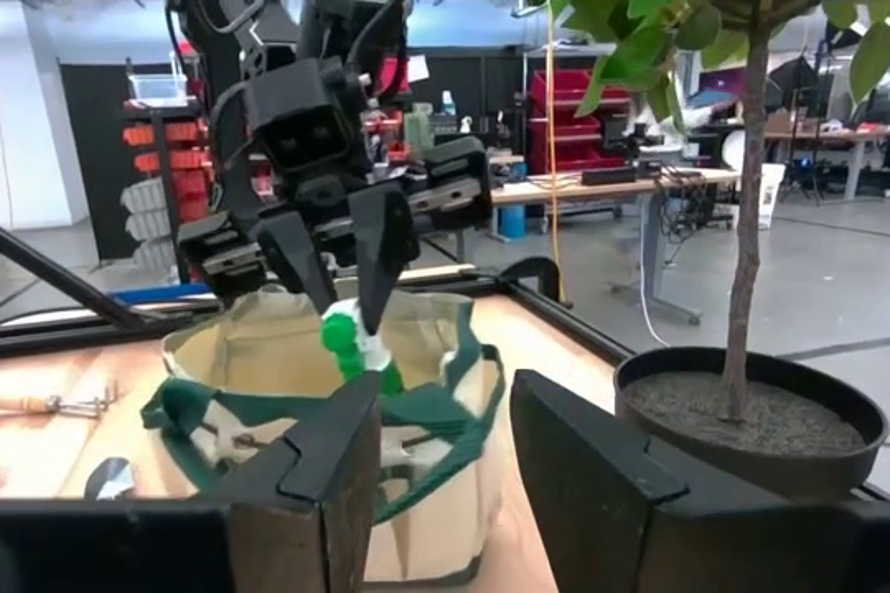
Please find the distance between the black pot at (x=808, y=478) and the gripper's fingertips. Reply in plain English.
Straight-line range from the fingertips to the black pot: 218 mm.
